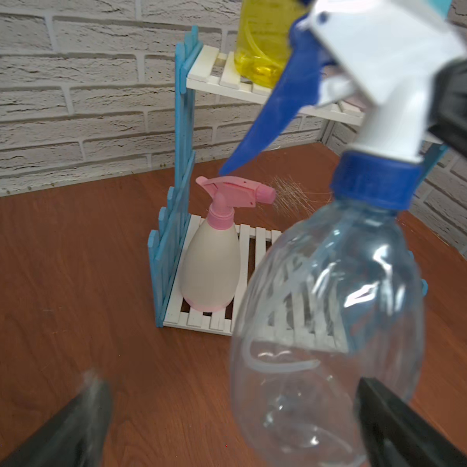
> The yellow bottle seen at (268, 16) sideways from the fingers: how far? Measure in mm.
30 mm right
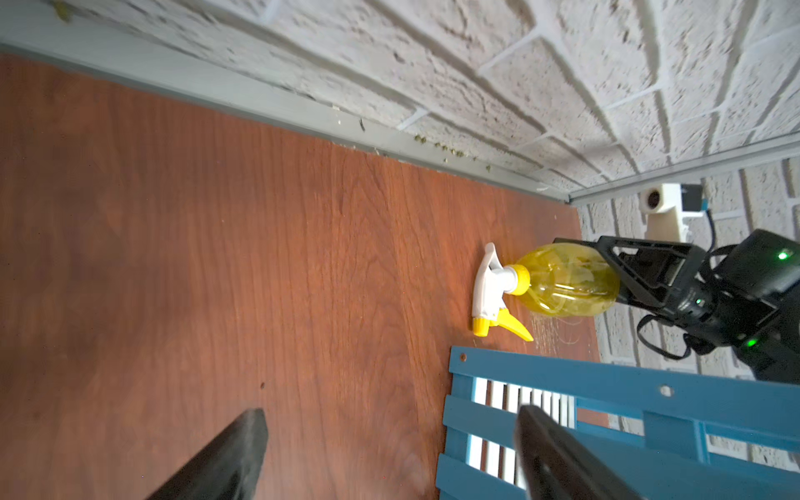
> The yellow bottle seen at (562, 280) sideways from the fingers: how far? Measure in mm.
193 mm right
